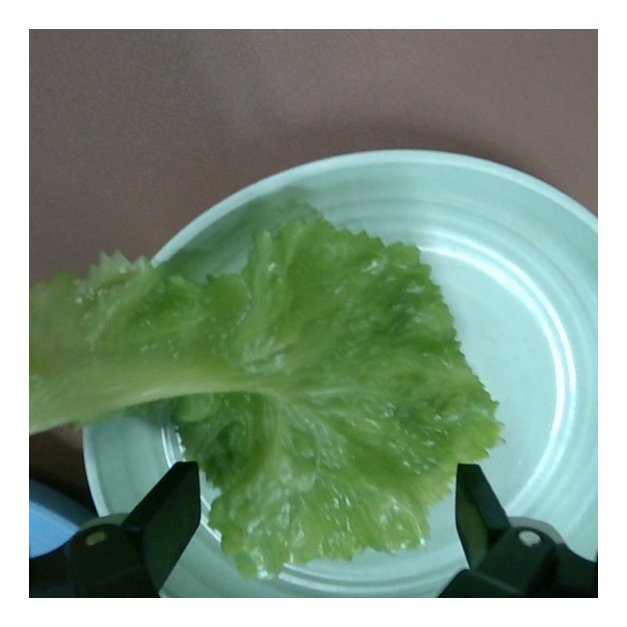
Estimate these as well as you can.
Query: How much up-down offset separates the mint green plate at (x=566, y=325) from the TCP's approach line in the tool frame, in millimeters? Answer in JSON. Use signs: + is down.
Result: {"down_mm": -59}
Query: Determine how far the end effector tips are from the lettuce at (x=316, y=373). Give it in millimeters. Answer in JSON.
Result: {"answer_mm": 47}
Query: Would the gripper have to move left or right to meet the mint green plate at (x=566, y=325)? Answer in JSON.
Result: {"answer": "right"}
